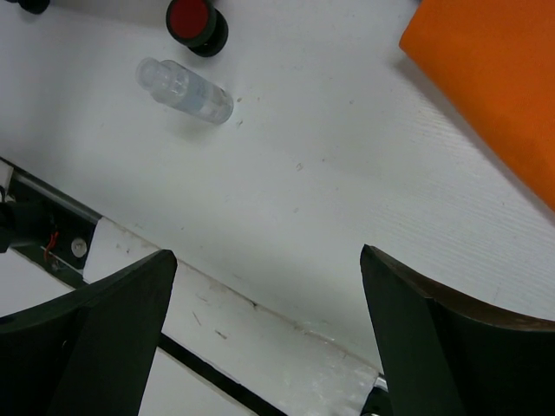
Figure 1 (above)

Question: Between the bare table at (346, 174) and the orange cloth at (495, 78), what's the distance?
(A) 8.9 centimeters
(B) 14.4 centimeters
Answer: (B)

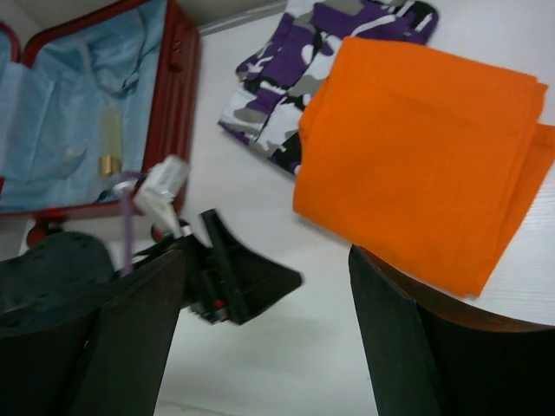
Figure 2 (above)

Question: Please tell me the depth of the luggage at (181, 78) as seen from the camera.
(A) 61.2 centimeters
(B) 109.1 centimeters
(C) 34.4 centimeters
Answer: (A)

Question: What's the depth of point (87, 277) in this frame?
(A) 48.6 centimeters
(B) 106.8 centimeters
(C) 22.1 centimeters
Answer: (C)

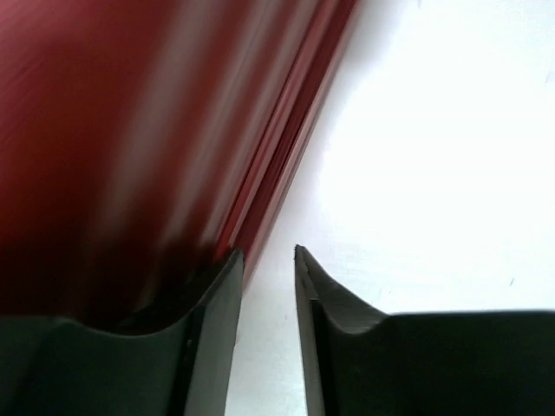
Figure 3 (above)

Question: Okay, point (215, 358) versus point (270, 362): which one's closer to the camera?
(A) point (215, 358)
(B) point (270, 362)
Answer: (A)

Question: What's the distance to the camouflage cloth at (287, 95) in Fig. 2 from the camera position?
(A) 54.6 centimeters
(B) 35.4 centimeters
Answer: (A)

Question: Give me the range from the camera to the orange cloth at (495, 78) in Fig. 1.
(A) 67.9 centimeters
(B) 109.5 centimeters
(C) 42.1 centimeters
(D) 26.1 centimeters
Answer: (D)

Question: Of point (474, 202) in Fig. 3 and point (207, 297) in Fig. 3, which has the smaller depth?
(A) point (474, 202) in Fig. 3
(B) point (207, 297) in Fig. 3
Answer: (B)

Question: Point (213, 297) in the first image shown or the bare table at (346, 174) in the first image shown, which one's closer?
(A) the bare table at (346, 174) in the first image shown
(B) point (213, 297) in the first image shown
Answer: (A)

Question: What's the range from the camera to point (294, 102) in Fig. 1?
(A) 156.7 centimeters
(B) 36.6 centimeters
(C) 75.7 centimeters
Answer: (B)

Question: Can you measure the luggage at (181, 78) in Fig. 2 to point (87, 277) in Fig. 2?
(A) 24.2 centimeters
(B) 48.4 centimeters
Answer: (B)

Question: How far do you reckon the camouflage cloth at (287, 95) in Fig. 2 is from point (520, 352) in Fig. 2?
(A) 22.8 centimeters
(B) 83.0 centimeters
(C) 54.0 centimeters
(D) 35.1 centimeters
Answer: (C)

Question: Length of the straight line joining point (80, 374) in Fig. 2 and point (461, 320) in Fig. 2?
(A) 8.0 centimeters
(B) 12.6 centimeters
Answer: (A)

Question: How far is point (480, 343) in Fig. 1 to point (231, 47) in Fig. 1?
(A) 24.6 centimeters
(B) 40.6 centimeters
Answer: (B)

